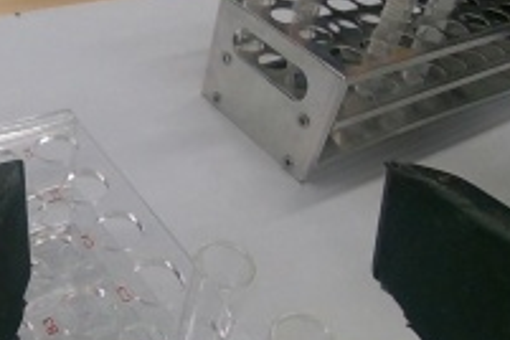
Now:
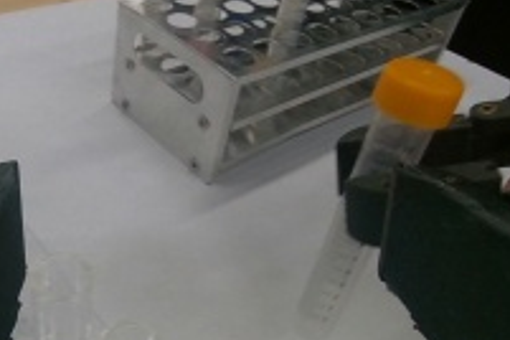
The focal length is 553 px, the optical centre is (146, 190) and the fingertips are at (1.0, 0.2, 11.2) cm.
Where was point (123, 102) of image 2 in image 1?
[214, 96]
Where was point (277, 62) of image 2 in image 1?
[384, 62]
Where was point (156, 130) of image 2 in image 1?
[248, 126]
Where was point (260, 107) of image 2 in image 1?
[360, 109]
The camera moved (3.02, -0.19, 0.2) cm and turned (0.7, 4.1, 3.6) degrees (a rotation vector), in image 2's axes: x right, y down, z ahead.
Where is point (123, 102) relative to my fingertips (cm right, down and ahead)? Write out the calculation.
Same point in image 1: (214, 96)
Lens distortion: small
With the camera's turn undone = (214, 96) rotated by (-0.7, -4.1, -3.6) degrees = (168, 101)
Parallax in x = 168 − 123 = 45 px
Pixels from centre = 168 − 146 = 22 px
Depth = (focal length × move right − pixels from centre × move ahead) / parallax = (553 × 3.02 − 22 × 0.2) / 45 = (1670.06 − 4.4) / 45 = 1665.66 / 45 = 37.0 cm
Right of the camera = (x − centre x) × depth / focal length = (123 − 146) × 37.0 / 553 = -1.5 cm
Down from the camera = (y − centre y) × depth / focal length = (102 − 190) × 37.0 / 553 = -5.9 cm
Offset = (right, down, depth) − fingertips = (-1.5, -5.9, 37.0) − (1.0, 0.2, 11.2) = (-2.5, -6.1, 25.8) cm
Would closing now pinch that exact spot? no
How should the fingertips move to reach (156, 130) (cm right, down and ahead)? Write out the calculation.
Same point in image 1: (248, 126)
Lens distortion: small
With the camera's turn undone = (248, 126) rotated by (-0.7, -4.1, -3.6) degrees = (204, 128)
Parallax in x = 204 − 156 = 48 px
Pixels from centre = 204 − 146 = 58 px
Depth = (focal length × move right − pixels from centre × move ahead) / parallax = (553 × 3.02 − 58 × 0.2) / 48 = (1670.06 − 11.6) / 48 = 1658.46 / 48 = 34.6 cm
Right of the camera = (x − centre x) × depth / focal length = (156 − 146) × 34.6 / 553 = 0.6 cm
Down from the camera = (y − centre y) × depth / focal length = (130 − 190) × 34.6 / 553 = -3.8 cm
Offset = (right, down, depth) − fingertips = (0.6, -3.8, 34.6) − (1.0, 0.2, 11.2) = (-0.4, -4.0, 23.4) cm
Would closing now pinch that exact spot? no
